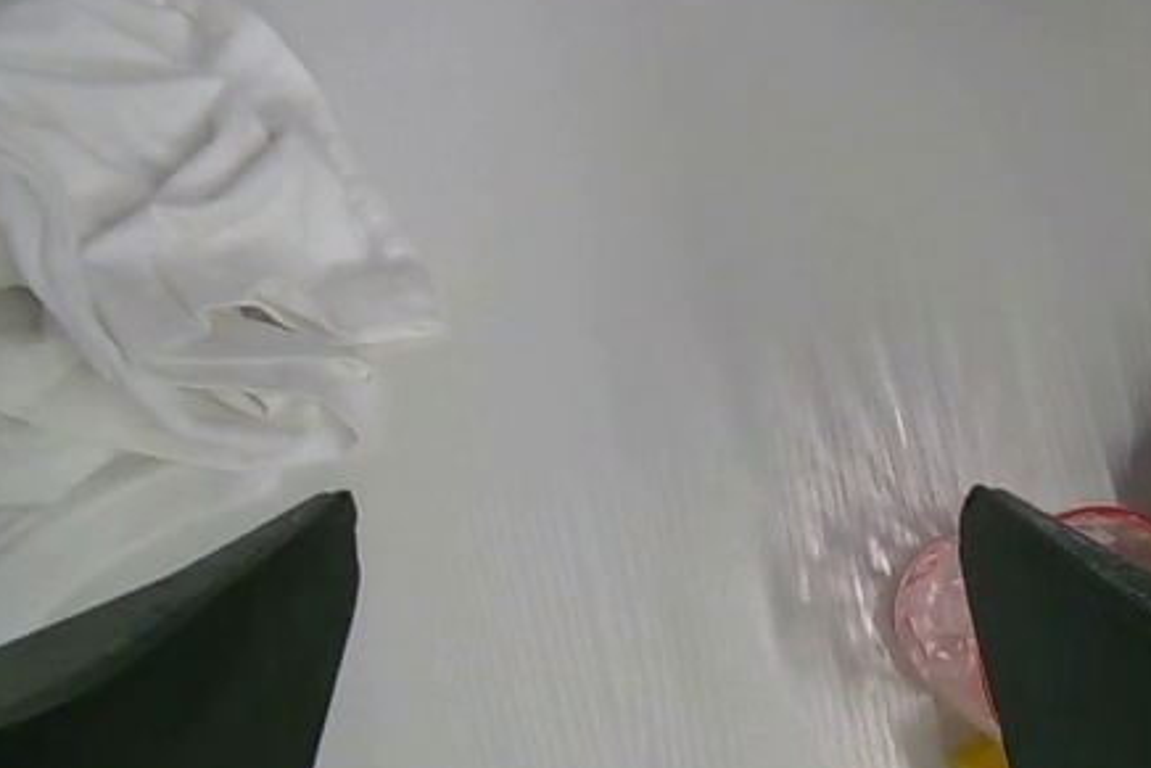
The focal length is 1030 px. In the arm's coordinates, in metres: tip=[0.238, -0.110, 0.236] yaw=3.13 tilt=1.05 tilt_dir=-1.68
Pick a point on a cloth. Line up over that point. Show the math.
Cloth: at (120, 281)
Spot straight below the gripper: (559, 545)
Offset right in the picture ~ -0.131 m
Offset up in the picture ~ 0.073 m
Picture right, in the arm's axes = (cos(yaw), sin(yaw)) = (cos(3.13), sin(3.13)) = (-1.000, 0.012)
Picture up, in the arm's axes = (-sin(yaw), cos(yaw)) = (-0.012, -1.000)
Move = offset right * picture right + offset up * picture up = -0.131 * (-1.000, 0.012) + 0.073 * (-0.012, -1.000) = (0.130, -0.075) m
Goal = tip + move = (0.238, -0.110) + (0.130, -0.075) = (0.368, -0.185) m
Distance to move = sqrt(0.130**2 + (-0.075)**2) = 0.150 m
Lined up before the move (within 0.02 m)? 0.150 >= 0.02, so no
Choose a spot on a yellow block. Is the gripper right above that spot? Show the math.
Yellow block: at (983, 766)
Spot straight below the gripper: (559, 545)
Offset right in the picture ~ 0.154 m
Offset up in the picture ~ -0.081 m
Picture right, in the arm's axes = (cos(yaw), sin(yaw)) = (cos(3.13), sin(3.13)) = (-1.000, 0.012)
Picture up, in the arm's axes = (-sin(yaw), cos(yaw)) = (-0.012, -1.000)
Move = offset right * picture right + offset up * picture up = 0.154 * (-1.000, 0.012) + (-0.081) * (-0.012, -1.000) = (-0.153, 0.083) m
Goal = tip + move = (0.238, -0.110) + (-0.153, 0.083) = (0.085, -0.027) m
Distance to move = sqrt((-0.153)**2 + 0.083**2) = 0.174 m
Lined up (within 0.02 m)? 0.174 >= 0.02, so no
